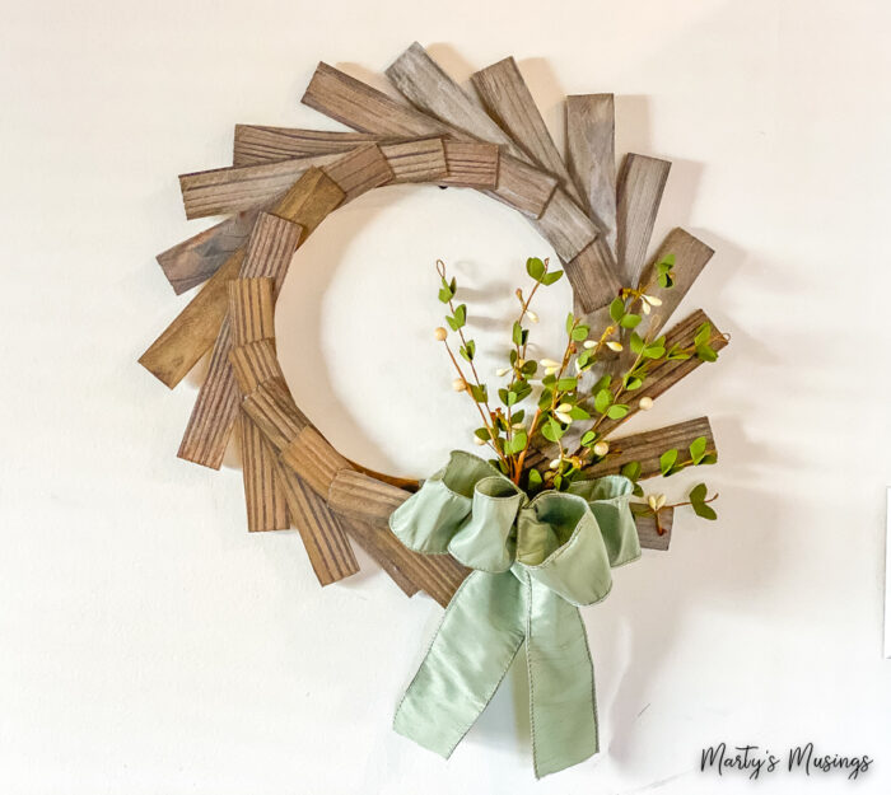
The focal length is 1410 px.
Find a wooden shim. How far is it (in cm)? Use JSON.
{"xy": [420, 125], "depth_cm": 108.8}
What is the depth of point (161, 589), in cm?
108.1
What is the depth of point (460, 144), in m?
1.084
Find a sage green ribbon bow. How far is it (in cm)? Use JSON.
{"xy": [514, 602], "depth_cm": 107.2}
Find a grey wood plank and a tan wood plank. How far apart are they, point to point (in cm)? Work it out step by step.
Grey wood plank: at (593, 158), depth ≈ 111.6 cm
Tan wood plank: at (220, 373), depth ≈ 106.3 cm
Difference across the image ≈ 33.5 cm
Depth difference = 111.6 - 106.3 = 5.3 cm
Distance = √(difference across the image² + depth difference²) = √(33.5² + 5.3²) = 33.9 cm
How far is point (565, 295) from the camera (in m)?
1.125
